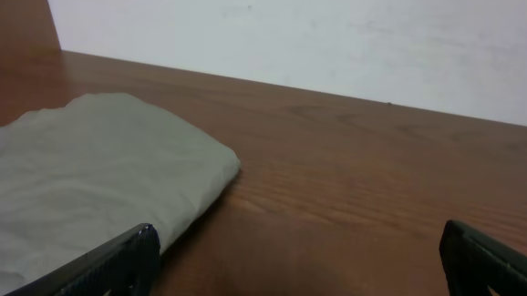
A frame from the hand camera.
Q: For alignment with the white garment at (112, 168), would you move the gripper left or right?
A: left
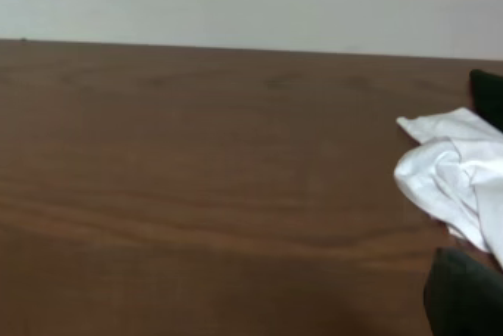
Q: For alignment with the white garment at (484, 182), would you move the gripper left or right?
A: right
